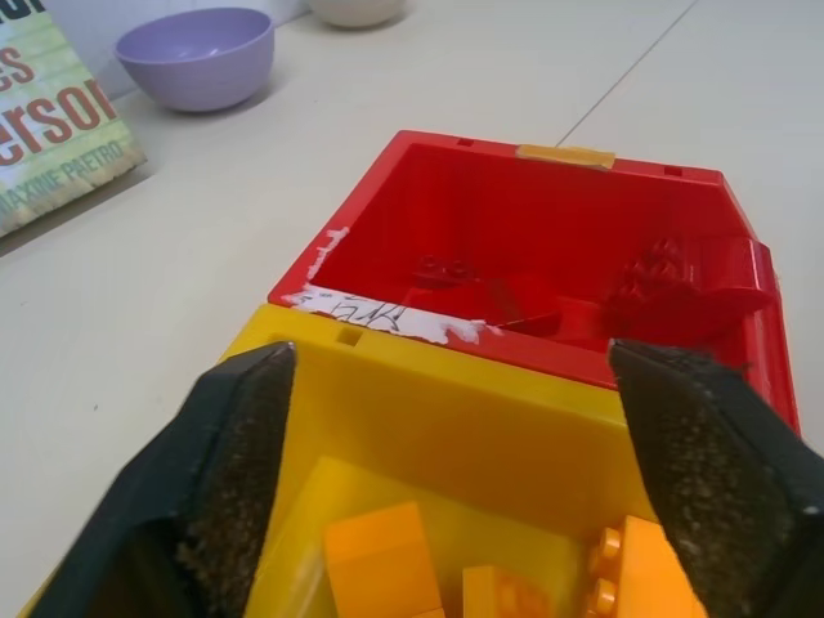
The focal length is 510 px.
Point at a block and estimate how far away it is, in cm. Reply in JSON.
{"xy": [379, 560], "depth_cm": 14.4}
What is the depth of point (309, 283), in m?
0.161
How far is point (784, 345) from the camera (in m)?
0.159
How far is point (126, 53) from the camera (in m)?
0.419
